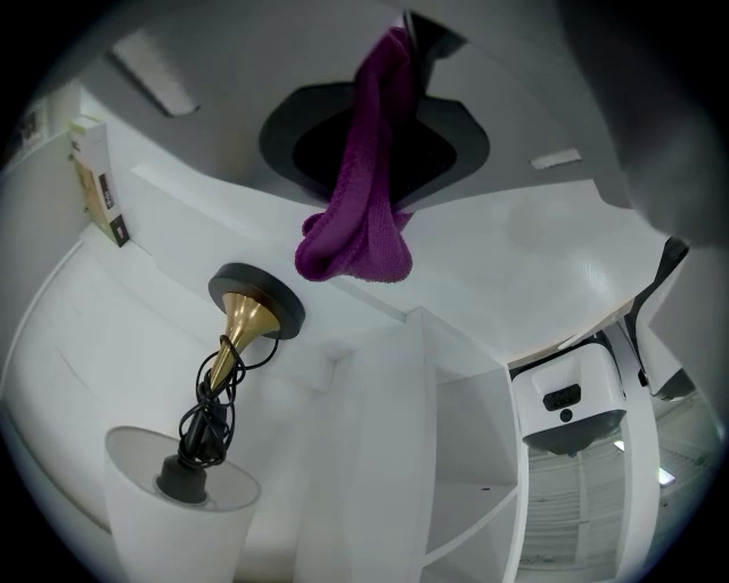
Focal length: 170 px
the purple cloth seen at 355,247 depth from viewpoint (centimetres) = 9
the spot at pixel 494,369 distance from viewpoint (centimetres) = 30
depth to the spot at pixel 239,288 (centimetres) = 16
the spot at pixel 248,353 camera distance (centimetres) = 25
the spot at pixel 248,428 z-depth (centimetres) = 20
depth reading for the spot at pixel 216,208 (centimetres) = 13
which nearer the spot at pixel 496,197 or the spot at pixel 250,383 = spot at pixel 496,197
